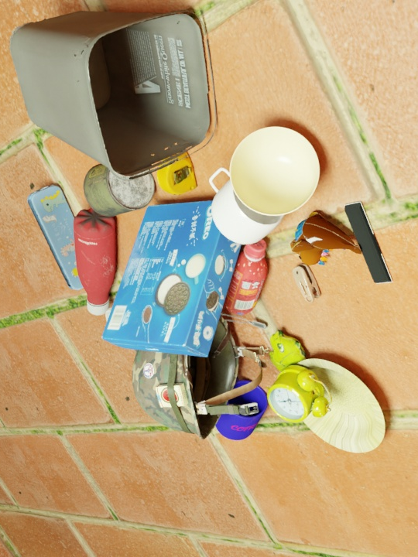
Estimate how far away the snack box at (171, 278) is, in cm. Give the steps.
Edges: (199, 201), (153, 351)
True size across the line of sight ≈ 24.3 cm
Apparent size = √((199 − 153)² + (351 − 201)²) = 157 px
Focal length ≈ 710 px
Depth = focal length × true size ÷ apparent size = 710 × 24.3 ÷ 157 = 109.9 cm
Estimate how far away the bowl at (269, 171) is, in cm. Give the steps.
Edges: (229, 169), (320, 169)
True size across the line of sight ≈ 12.4 cm
Apparent size = 320 − 229 = 91 px
Depth = focal length × true size ÷ apparent size = 710 × 12.4 ÷ 91 = 96.7 cm
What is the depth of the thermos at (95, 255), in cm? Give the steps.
Edges: (91, 209), (95, 315)
True size across the line of sight ≈ 20.1 cm
Apparent size = √((95 − 91)² + (315 − 209)²) = 106 px
Depth = focal length × true size ÷ apparent size = 710 × 20.1 ÷ 106 = 134.6 cm
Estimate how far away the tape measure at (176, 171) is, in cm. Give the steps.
Edges: (159, 186), (193, 166)
True size across the line of sight ≈ 6.2 cm
Apparent size = √((193 − 159)² + (186 − 166)²) = 39 px
Depth = focal length × true size ÷ apparent size = 710 × 6.2 ÷ 39 = 112.9 cm
